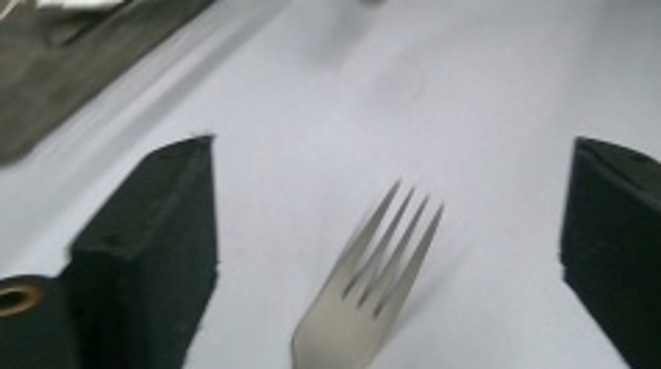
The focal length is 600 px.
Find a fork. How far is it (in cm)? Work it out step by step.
Pixel: (362, 289)
Edge pixels: (302, 320), (370, 363)
Size in pixels = √((370 − 302)² + (363 − 320)²) = 80 px
Physical size ≈ 2.4 cm
Depth = focal length × physical size ÷ size in pixels = 600 × 2.4 ÷ 80 = 18.0 cm
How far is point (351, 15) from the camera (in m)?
0.30
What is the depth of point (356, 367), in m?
0.17
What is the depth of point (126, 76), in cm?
25.7
